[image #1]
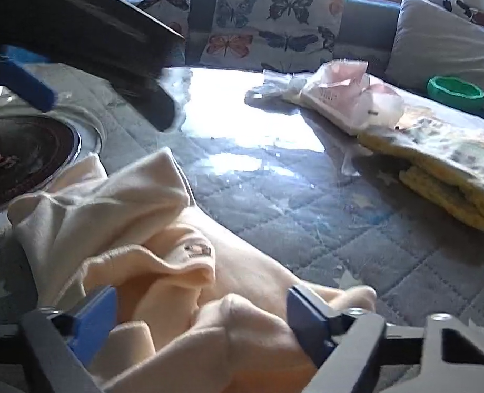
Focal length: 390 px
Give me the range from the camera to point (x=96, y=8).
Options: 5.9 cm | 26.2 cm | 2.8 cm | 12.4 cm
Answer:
12.4 cm
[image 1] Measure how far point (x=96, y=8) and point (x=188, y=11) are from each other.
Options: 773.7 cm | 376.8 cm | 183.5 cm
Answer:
183.5 cm
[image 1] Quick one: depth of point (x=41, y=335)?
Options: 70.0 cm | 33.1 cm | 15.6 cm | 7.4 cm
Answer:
7.4 cm
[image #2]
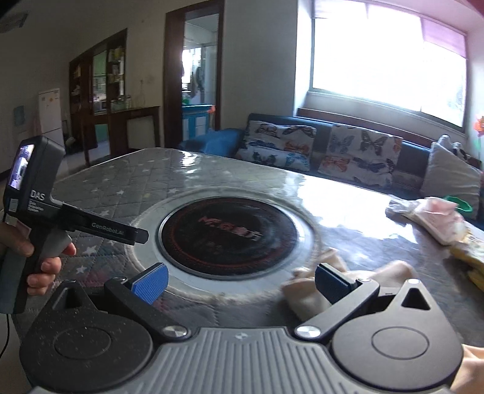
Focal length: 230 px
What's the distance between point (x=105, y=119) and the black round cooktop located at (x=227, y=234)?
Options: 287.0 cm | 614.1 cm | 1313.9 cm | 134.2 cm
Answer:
287.0 cm
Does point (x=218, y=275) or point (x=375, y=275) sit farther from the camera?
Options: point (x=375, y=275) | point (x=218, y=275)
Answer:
point (x=218, y=275)
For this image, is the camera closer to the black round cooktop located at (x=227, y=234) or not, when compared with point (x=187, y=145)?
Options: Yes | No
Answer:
Yes
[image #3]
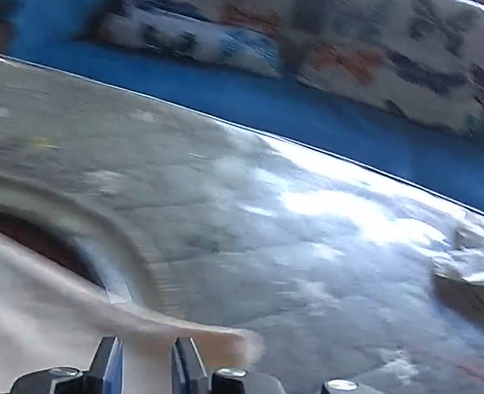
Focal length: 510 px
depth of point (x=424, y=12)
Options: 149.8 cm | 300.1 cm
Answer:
149.8 cm
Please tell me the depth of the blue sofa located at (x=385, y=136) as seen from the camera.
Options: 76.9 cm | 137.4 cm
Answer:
137.4 cm
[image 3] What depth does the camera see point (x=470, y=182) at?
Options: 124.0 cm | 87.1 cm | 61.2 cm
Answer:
124.0 cm
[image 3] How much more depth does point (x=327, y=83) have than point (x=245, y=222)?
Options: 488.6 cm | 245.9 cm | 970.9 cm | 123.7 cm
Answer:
123.7 cm
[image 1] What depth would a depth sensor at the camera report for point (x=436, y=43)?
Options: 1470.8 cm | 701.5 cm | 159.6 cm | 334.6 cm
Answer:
159.6 cm
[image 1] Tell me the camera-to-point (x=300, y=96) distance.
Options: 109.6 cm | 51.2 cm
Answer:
51.2 cm
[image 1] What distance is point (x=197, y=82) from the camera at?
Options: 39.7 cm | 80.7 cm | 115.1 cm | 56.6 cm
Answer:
56.6 cm
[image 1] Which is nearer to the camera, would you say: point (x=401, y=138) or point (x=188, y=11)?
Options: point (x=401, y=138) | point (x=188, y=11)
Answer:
point (x=401, y=138)
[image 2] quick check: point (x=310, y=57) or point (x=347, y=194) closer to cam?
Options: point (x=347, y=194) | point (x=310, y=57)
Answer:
point (x=347, y=194)
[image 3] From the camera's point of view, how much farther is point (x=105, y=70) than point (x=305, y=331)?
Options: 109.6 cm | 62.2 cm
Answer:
109.6 cm
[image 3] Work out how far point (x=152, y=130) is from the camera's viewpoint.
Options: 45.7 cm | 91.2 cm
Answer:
45.7 cm
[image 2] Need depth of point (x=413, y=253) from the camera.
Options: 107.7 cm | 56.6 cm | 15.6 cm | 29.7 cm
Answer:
29.7 cm
